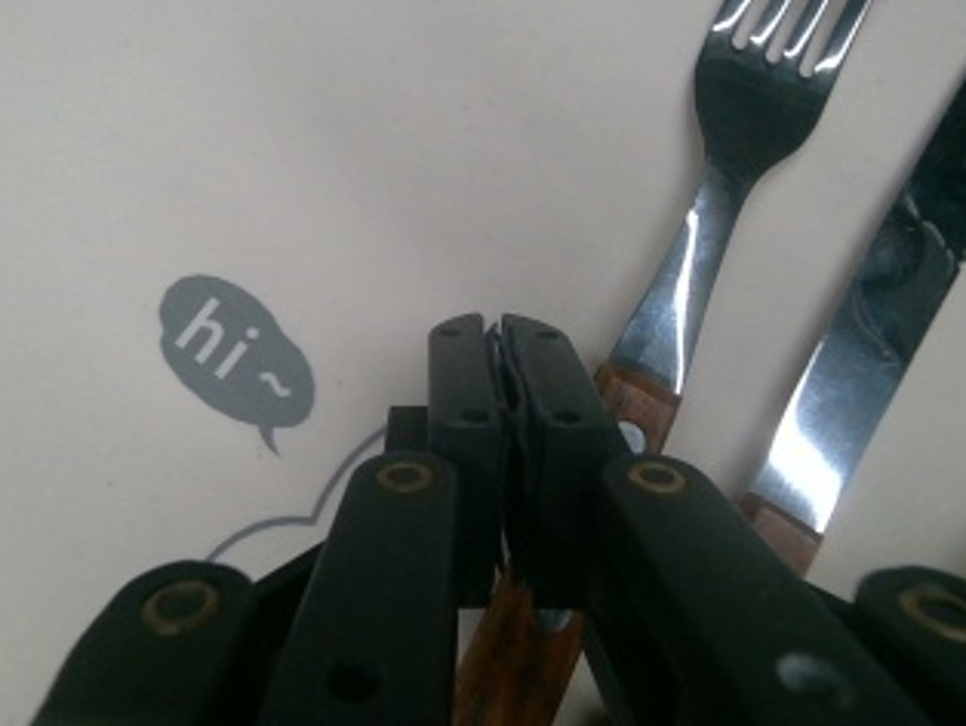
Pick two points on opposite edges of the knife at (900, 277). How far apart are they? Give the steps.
True span ~ 1.5 cm
Opposite edges: (864, 259), (943, 299)
Span in the image = sqrt((943 - 864)**2 + (299 - 259)**2) = 89 px
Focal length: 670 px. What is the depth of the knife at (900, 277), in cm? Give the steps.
Distance from the camera = focal length * true span / span in the image = 670 * 1.5 / 89 = 11.3 cm
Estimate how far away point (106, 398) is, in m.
0.11
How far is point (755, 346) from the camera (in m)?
0.11
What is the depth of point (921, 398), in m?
0.11
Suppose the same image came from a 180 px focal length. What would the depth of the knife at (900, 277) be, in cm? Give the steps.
Distance from the camera = focal length * true span / span in the image = 180 * 1.5 / 89 = 3.0 cm
